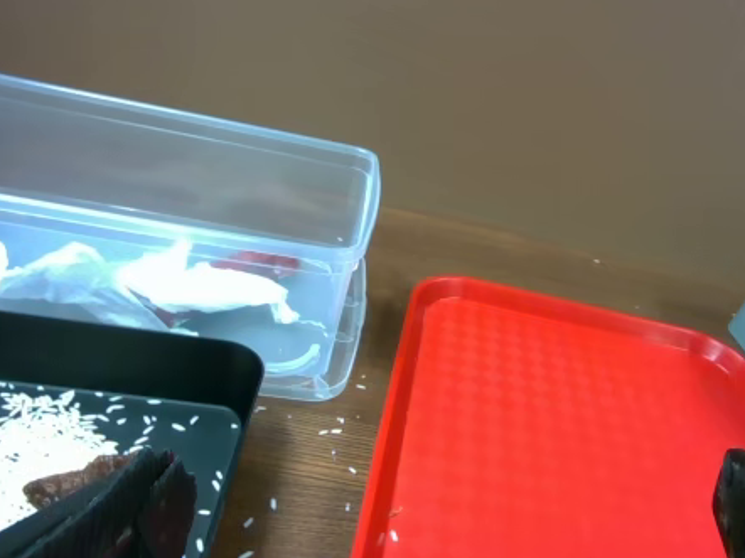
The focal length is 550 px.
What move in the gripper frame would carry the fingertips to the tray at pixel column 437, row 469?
Left: 9 millimetres, down: 158 millimetres and forward: 162 millimetres

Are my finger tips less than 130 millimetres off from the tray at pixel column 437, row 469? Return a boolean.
False

